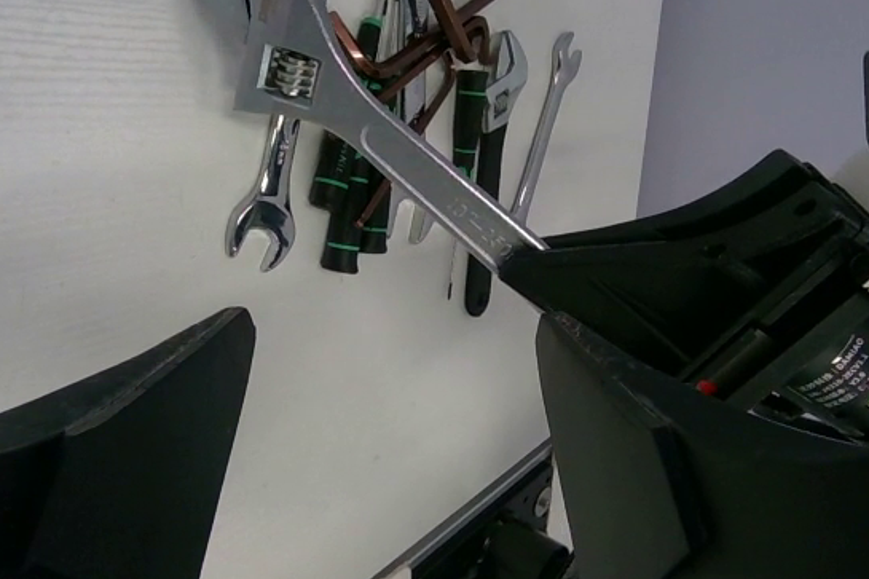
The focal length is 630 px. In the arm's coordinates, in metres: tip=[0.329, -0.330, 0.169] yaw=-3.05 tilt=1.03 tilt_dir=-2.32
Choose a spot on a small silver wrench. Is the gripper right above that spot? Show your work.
Small silver wrench: pixel (563, 63)
Going straight down, the gripper lands at: (110, 231)
Offset right in the image: about 0.333 m
Offset up in the image: about 0.067 m
Image right, in the arm's axes = (cos(yaw), sin(yaw)) = (cos(-3.05), sin(-3.05)) = (-0.996, -0.091)
Image up, in the arm's axes = (-sin(yaw), cos(yaw)) = (0.091, -0.996)
Move = offset right * image right + offset up * image up = 0.333 * (-0.996, -0.091) + 0.067 * (0.091, -0.996) = (-0.326, -0.097) m
Target = tip + move = (0.329, -0.330) + (-0.326, -0.097) = (0.003, -0.427) m
Distance to move = sqrt((-0.326)^2 + (-0.097)^2) = 0.340 m
Lined up (within 0.02 m)? 0.340 >= 0.02, so no
